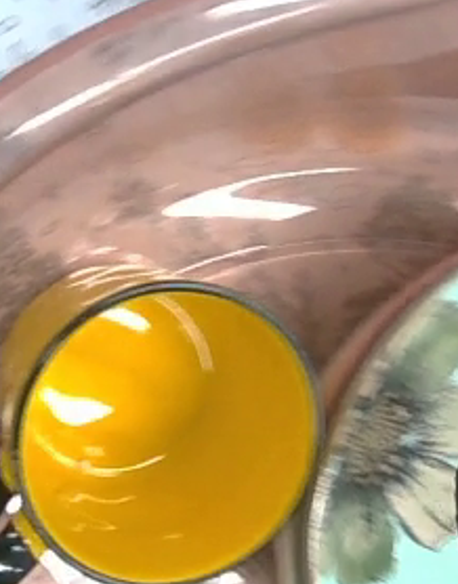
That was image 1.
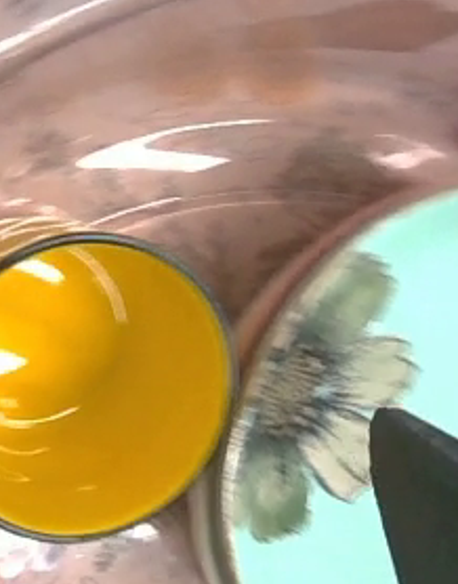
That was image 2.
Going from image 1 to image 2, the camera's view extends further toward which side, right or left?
right
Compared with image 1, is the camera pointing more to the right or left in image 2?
right
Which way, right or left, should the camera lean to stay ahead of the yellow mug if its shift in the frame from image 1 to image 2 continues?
left
